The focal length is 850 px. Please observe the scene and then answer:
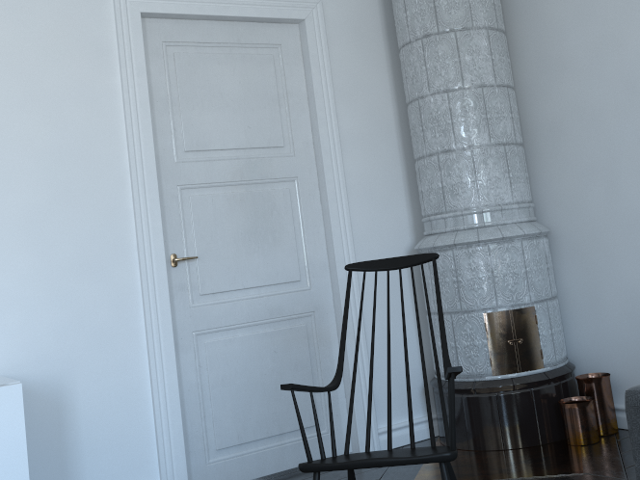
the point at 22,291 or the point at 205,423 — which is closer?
the point at 22,291

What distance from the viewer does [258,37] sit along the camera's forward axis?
14.8ft

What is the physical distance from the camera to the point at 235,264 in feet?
14.3

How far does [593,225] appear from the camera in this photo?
435 centimetres

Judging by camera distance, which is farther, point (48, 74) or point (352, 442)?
point (352, 442)

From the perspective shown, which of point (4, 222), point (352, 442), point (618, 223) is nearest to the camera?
point (4, 222)

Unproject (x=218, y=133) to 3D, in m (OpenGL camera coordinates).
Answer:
(-0.52, 0.55, -4.36)

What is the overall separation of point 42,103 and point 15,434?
1493 mm

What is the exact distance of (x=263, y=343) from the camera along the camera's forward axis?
14.4 feet

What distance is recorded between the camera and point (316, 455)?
449 cm

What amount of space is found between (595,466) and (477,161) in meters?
1.55

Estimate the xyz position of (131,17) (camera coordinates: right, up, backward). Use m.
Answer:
(-0.92, 1.08, -4.10)

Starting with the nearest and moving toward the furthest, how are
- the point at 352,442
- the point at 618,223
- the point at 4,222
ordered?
the point at 4,222, the point at 618,223, the point at 352,442

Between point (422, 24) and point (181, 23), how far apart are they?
127cm

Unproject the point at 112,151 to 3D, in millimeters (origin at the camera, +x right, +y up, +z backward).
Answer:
(-982, 419, -4041)

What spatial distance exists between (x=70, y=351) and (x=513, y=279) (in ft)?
6.99

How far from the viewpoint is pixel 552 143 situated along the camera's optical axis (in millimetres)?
4525

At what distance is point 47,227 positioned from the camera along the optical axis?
3875 mm

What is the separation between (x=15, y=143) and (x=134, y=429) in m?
1.40

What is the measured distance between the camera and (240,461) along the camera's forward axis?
4.29m

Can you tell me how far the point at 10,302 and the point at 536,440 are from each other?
8.33 ft

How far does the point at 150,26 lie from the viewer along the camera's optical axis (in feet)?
13.9

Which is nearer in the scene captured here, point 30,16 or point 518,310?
point 30,16
